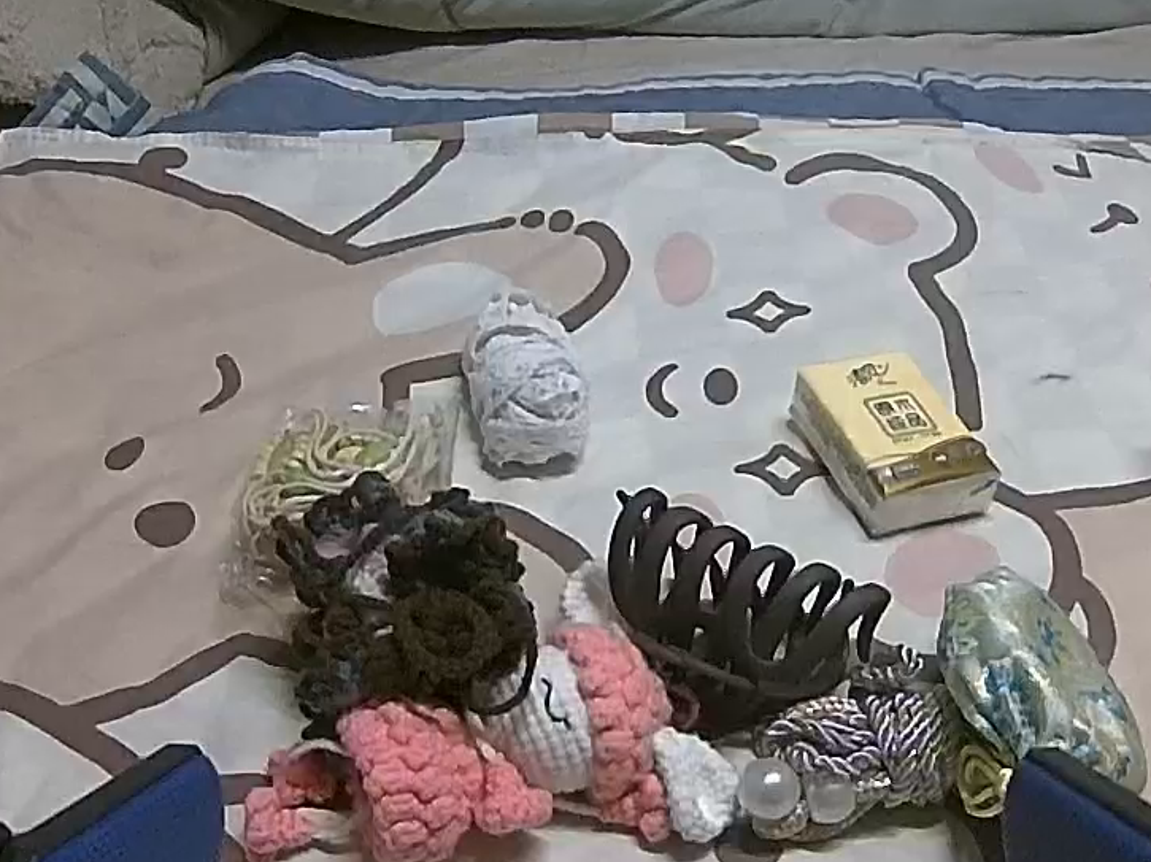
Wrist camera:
**Question:** If the yellow tissue pack is handed over to where the dark crochet flower at (410,610) sits, which way does it travel in the image, right or left?
**Answer:** left

**Question:** If the blue floral pouch drifted to the right in the image, would it gain clearance from the grey yarn ball?
**Answer:** yes

**Question:** From the camera's view, which side of the grey yarn ball should I push, left or right, to slide it away from the blue floral pouch?
**Answer:** right

**Question:** Suppose a fan blew on the yellow tissue pack from the side that faces away from the centre of the picture. Which way would it get pushed, left or right?
**Answer:** left

**Question:** If someone denied that the blue floral pouch is nearer the camera than the grey yarn ball, would they be right or wrong?
**Answer:** wrong

**Question:** Suppose the picture is drawn on a screen starting at its bottom row. Which shows up first, the grey yarn ball or the pink crochet doll?
**Answer:** the pink crochet doll

